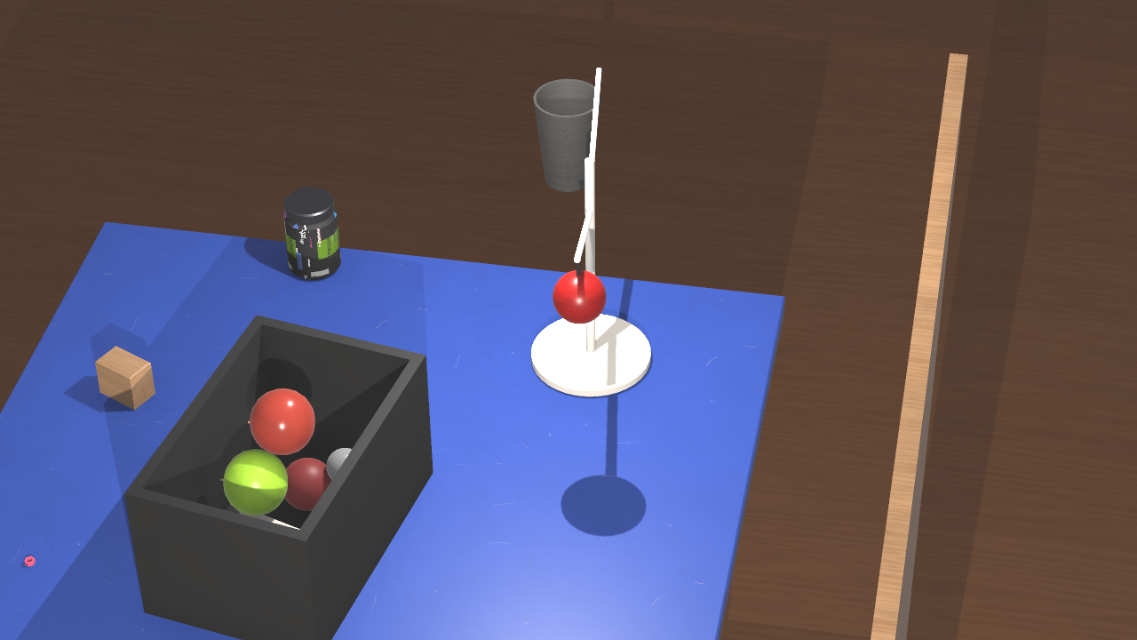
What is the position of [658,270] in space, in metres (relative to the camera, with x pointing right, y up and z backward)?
(0.163, 0.089, -4.570)

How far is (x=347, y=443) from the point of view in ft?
9.195

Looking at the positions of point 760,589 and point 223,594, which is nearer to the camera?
point 223,594

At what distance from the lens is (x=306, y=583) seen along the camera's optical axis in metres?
2.516

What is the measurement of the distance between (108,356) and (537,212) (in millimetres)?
1894

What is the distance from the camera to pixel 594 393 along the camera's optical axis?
9.482 ft

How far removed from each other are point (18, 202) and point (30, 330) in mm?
387

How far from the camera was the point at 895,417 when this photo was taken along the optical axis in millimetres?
4255

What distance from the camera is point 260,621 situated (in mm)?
2580

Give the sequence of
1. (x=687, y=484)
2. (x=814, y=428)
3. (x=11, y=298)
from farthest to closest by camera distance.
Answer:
(x=11, y=298), (x=814, y=428), (x=687, y=484)

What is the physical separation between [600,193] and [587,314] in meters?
2.120

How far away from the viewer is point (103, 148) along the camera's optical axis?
4882mm

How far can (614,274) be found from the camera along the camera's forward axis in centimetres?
456.3

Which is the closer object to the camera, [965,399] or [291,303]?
[291,303]

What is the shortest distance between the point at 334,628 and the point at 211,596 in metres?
0.130

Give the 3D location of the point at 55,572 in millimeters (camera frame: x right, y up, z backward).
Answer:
(-544, -267, -2688)

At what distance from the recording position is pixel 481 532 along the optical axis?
2728 millimetres

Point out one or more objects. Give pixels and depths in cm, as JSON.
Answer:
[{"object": "ball", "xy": [579, 297], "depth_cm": 263.8}, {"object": "jar", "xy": [312, 233], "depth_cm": 301.7}]
